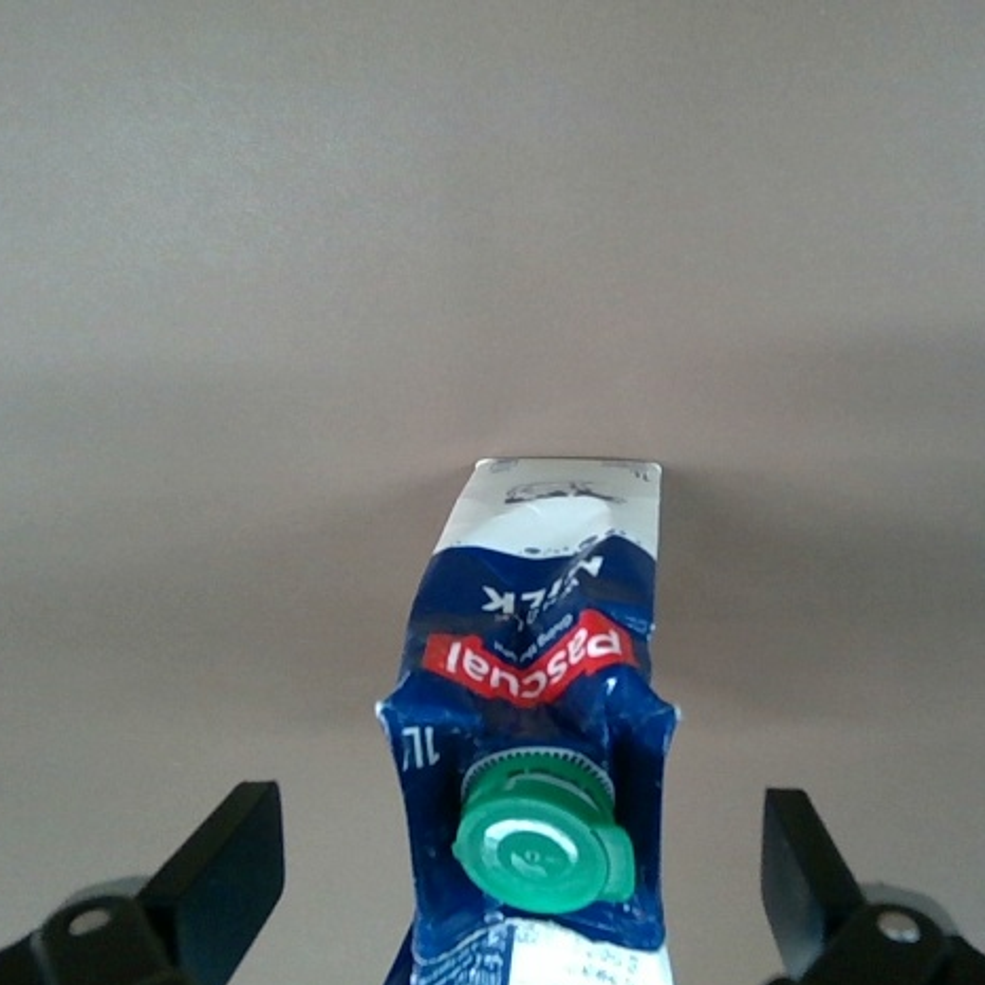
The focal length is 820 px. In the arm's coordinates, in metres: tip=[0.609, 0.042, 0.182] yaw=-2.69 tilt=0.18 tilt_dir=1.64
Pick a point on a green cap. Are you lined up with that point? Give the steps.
Green cap: at (544, 846)
Going straight down, the gripper lands at: (530, 808)
Gap right in the image ≈ 0.004 m
Gap up in the image ≈ 0.001 m
Image right, in the arm's axes = (cos(yaw), sin(yaw)) = (cos(-2.69), sin(-2.69)) = (-0.900, -0.436)
Image up, in the arm's axes = (-sin(yaw), cos(yaw)) = (0.436, -0.900)
Move = gap right · image right + gap up · image up = 0.004 · (-0.900, -0.436) + 0.001 · (0.436, -0.900) = (-0.003, -0.003) m
New position = tip + move = (0.609, 0.042) + (-0.003, -0.003) = (0.606, 0.039) m
Distance to move = √((-0.003)² + (-0.003)²) = 0.004 m
Lined up (within 0.02 m)? 0.004 < 0.02, so yes
